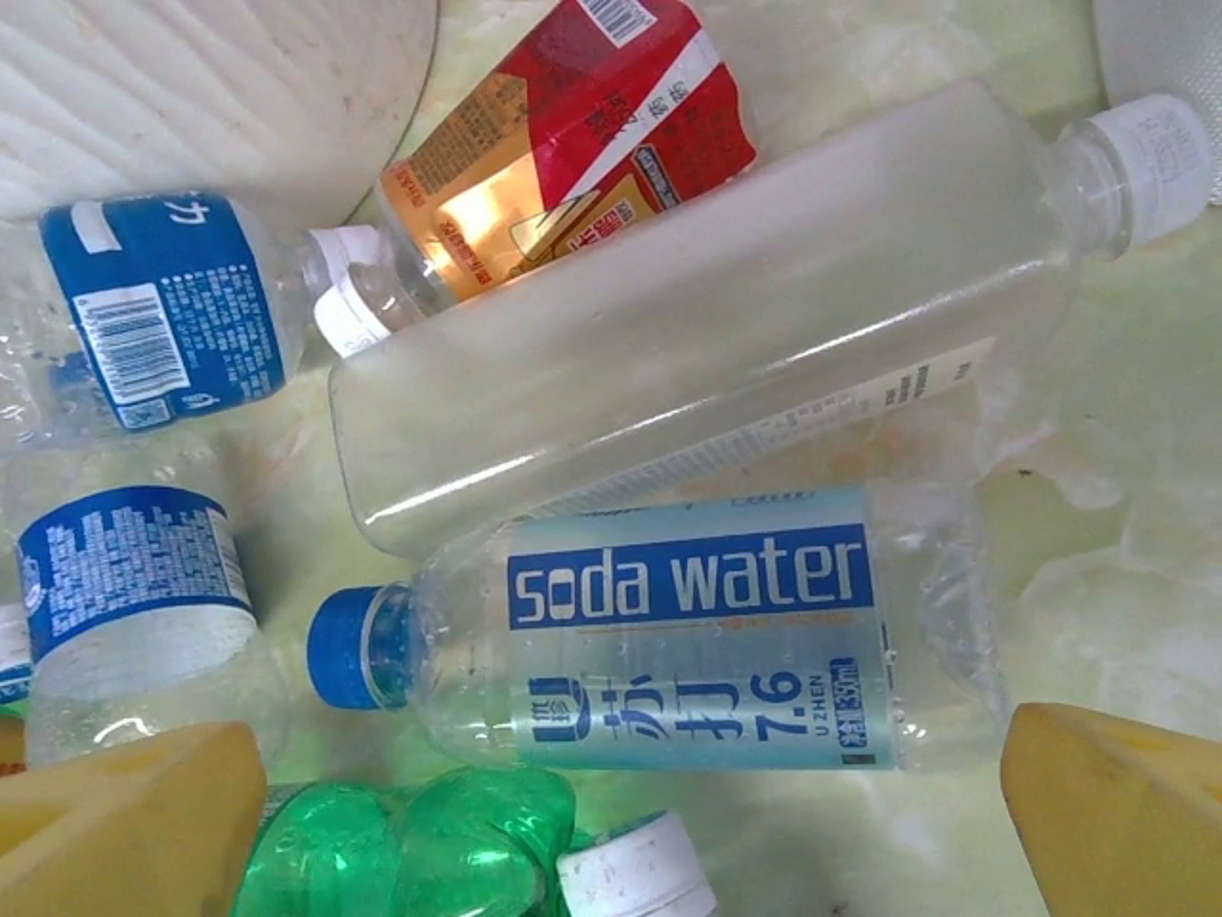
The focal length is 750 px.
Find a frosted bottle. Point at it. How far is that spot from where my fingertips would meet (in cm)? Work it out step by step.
Where the fingertips would meet: at (630, 751), depth ~ 9.3 cm
Frosted bottle: at (846, 281), depth ~ 15.6 cm
Forward = object depth - fingertip depth = 15.6 - 9.3 = 6.3 cm
Right of the fingertips ~ 4.7 cm
Down from the fingertips ~ -7.4 cm
Distance = sqrt(forward**2 + right**2 + down**2) = sqrt(6.3**2 + 4.7**2 + (-7.4)**2) = 10.8 cm
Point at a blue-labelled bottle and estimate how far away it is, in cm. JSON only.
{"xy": [808, 629], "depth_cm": 13.9}
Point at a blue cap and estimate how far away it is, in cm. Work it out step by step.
Pixel: (358, 635)
Opposite edges: (358, 589), (358, 709)
Apparent size = 709 - 589 = 120 px
True size ~ 3.1 cm
Distance = focal length * true size / apparent size = 750 * 3.1 / 120 = 19.4 cm
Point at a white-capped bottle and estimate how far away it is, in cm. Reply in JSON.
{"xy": [146, 640], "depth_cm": 19.6}
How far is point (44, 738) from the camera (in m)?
0.189
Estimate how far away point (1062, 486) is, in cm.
18.2
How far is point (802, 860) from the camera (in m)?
0.182
